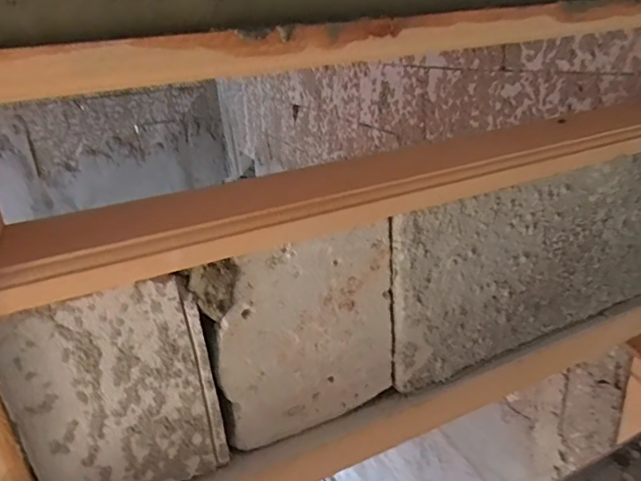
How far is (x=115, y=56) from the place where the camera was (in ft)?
0.920

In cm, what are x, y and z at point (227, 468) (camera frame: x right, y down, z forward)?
(-8.1, 19.9, 43.7)

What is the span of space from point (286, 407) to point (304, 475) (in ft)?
0.233

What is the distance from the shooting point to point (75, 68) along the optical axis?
0.901 feet

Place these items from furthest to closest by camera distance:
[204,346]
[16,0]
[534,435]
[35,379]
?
[534,435]
[204,346]
[35,379]
[16,0]

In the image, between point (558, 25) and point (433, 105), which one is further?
point (433, 105)

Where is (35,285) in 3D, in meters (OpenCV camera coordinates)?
(-0.178, 0.028, 0.315)

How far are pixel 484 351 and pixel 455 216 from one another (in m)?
0.164

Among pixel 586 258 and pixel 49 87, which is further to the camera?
pixel 586 258

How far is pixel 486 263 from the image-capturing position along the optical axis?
1.539ft

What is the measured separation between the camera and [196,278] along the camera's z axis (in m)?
0.366

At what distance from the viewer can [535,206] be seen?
0.472 meters

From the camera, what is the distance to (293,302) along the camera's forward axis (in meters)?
0.409

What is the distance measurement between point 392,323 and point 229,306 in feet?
0.521

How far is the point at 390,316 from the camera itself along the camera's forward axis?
45.6cm

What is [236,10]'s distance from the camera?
0.310 metres

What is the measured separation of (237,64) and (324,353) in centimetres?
25.3

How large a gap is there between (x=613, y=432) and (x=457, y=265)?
803 mm

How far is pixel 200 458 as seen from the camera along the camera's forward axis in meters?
0.417

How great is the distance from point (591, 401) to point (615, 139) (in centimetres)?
74.4

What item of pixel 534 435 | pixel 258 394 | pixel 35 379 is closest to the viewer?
pixel 35 379

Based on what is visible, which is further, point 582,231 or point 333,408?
point 582,231

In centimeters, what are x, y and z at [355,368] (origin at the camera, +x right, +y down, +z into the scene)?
(3.3, 11.9, 46.1)
